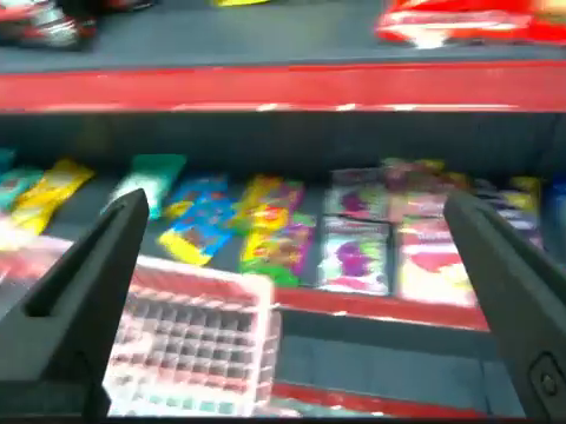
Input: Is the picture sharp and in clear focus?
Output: No, the picture is blurry.
Input: How far back from the lens is the surface at [331, 146]?
Output: 81.5 cm.
Input: how far the surface at [331, 146] from the candy bags seen at [351, 246]
Output: 23.4 cm.
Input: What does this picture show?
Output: It shows a blurry view between two dark gripper fingers of colorful packets on red-edged shelves, with a pale basket in front.
Input: Between the candy bags seen at [351, 246] and the surface at [25, 25], which is further from where the shot was taken?
Output: The candy bags seen at [351, 246].
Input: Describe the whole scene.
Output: Colorful packets lie in a row on a dark shelf with a red front edge, and parts of other shelves show above and below. A pale, pinkish basket with a grid of openings stands in front at the lower left. Dark gripper fingers reach in from the left and right sides, and the view is blurred.
